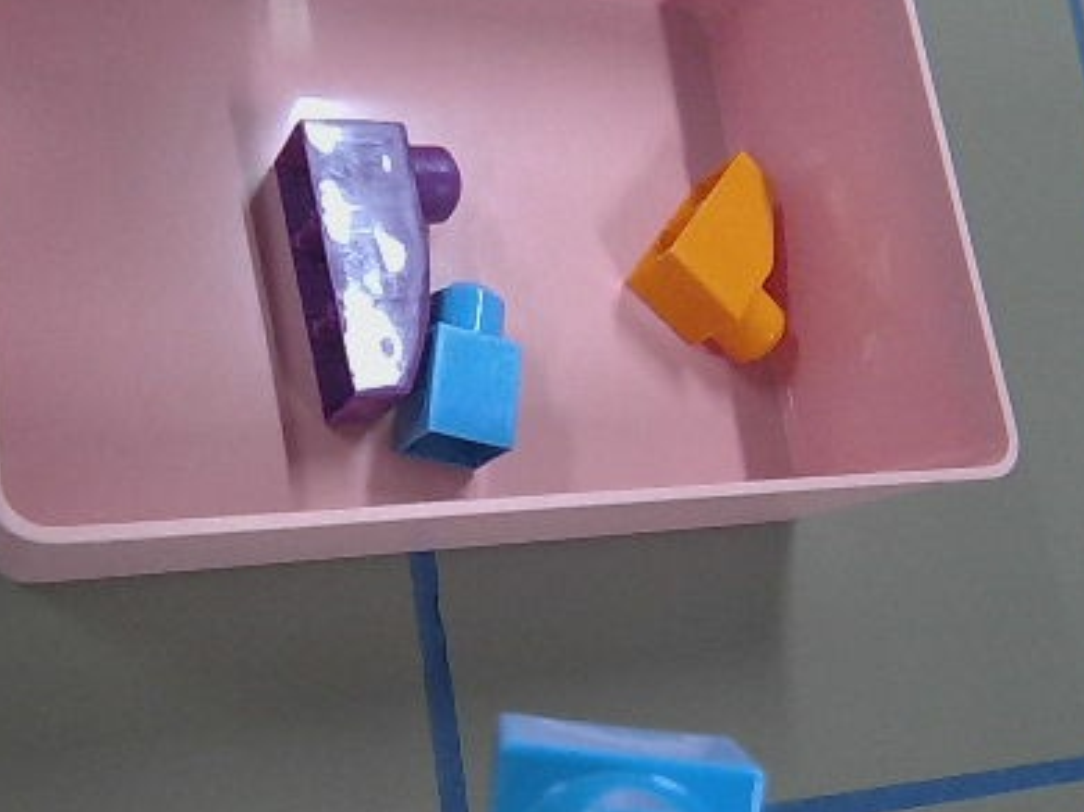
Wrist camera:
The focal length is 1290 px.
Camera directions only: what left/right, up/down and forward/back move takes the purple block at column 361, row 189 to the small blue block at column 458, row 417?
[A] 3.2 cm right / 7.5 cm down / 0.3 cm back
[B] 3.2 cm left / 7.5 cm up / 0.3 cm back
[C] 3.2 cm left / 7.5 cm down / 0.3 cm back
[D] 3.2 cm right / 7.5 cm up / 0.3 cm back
A
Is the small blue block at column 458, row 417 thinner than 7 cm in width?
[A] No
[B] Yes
B
